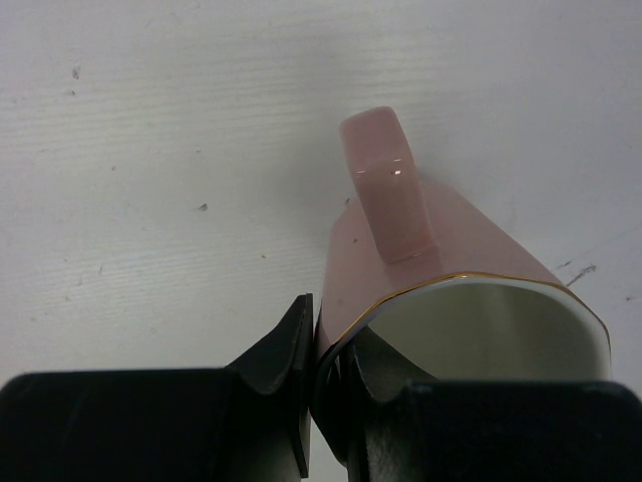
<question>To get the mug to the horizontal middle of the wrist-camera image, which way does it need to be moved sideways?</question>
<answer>left</answer>
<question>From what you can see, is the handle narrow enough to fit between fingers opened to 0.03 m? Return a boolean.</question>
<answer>true</answer>
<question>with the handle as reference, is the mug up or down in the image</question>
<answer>down</answer>
